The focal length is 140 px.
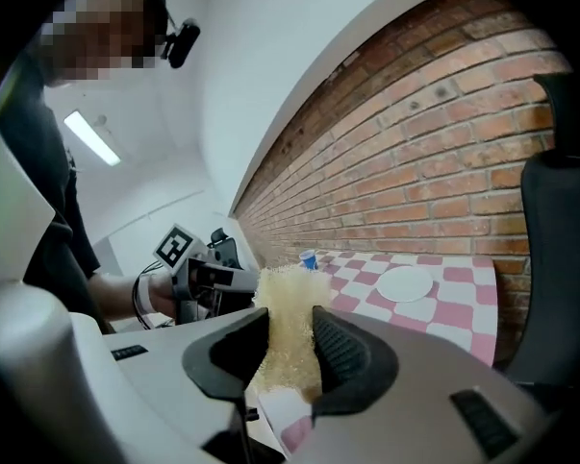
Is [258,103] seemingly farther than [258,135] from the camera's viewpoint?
No

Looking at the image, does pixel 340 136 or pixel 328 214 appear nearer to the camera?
pixel 340 136

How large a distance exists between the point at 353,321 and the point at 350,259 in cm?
58.9

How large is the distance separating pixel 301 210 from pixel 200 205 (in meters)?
2.67

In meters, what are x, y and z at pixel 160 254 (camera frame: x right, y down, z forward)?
(-0.196, 0.032, 0.177)

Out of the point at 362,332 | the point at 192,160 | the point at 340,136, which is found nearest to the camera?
the point at 362,332

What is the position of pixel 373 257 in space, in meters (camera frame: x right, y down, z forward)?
(0.339, 0.103, 0.541)

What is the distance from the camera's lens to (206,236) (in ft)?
9.08

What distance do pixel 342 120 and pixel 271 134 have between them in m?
0.36

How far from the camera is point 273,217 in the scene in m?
1.29

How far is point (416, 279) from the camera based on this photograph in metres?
0.32

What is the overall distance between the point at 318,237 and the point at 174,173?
3.29m

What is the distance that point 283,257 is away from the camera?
1527 mm

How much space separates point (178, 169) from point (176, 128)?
0.89 m

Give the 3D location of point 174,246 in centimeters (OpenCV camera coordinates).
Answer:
(-17.1, 2.0, 18.4)

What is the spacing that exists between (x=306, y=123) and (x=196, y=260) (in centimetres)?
69.6

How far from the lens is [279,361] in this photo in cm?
8.5

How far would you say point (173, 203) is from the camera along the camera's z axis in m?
2.49

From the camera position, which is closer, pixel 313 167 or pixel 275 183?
pixel 313 167

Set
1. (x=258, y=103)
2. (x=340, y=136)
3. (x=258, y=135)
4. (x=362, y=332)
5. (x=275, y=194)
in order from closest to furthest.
(x=362, y=332), (x=340, y=136), (x=258, y=103), (x=258, y=135), (x=275, y=194)

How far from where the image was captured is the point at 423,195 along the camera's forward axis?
340 millimetres

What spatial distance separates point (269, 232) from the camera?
153.3 cm

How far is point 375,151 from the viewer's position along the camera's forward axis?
0.41 metres
